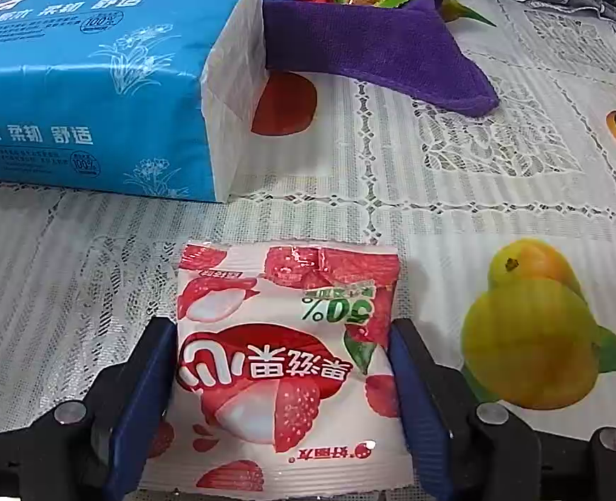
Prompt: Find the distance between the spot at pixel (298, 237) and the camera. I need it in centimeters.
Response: 14.7 cm

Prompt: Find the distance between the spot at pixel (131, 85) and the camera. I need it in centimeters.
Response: 11.7 cm

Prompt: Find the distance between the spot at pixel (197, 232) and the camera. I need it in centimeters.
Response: 14.7 cm

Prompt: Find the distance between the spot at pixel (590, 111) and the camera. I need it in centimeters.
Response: 20.2 cm

